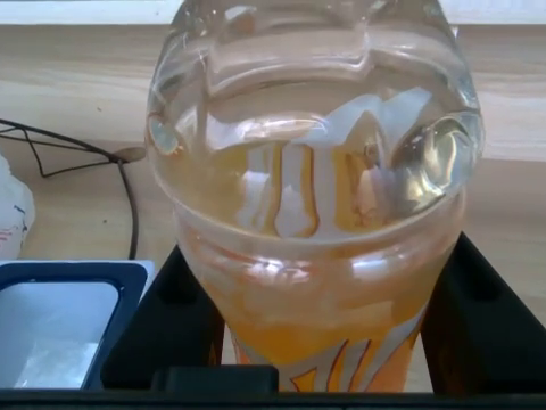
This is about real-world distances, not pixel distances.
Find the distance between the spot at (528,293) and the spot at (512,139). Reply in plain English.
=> Estimated: 200 millimetres.
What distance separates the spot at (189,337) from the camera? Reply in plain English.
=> It's roughly 74 millimetres from the lens.
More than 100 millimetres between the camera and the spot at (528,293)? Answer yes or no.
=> yes
